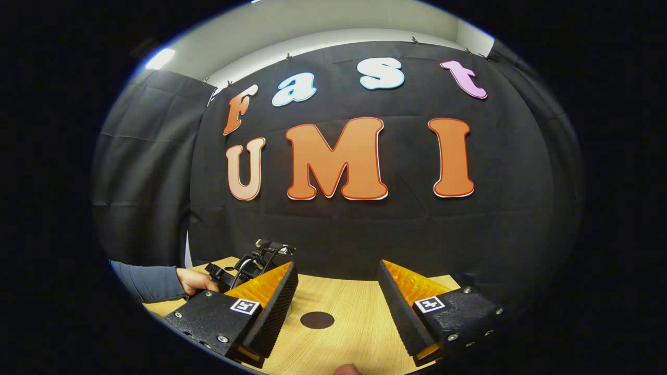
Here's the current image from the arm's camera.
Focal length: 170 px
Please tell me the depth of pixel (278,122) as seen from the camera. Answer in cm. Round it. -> ~63 centimeters
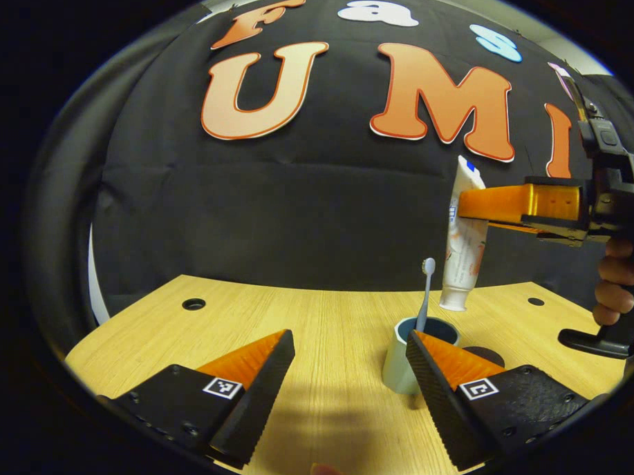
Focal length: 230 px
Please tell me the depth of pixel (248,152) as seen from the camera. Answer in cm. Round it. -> ~46 centimeters
